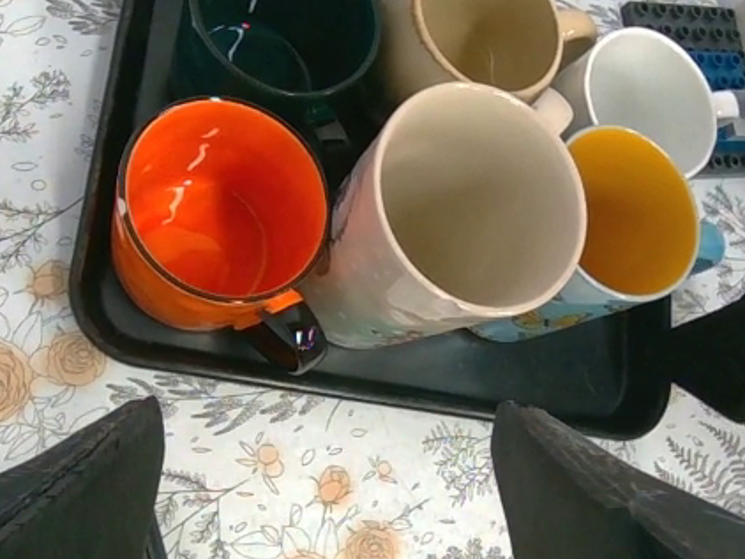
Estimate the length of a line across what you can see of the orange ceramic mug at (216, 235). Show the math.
Real size ~ 8.5 cm
Edges: (113, 234), (325, 237)
Size in the image = sqrt((325 - 113)**2 + (237 - 234)**2) = 212 px
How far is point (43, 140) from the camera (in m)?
0.373
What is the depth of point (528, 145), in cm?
30.6
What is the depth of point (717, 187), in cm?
52.7
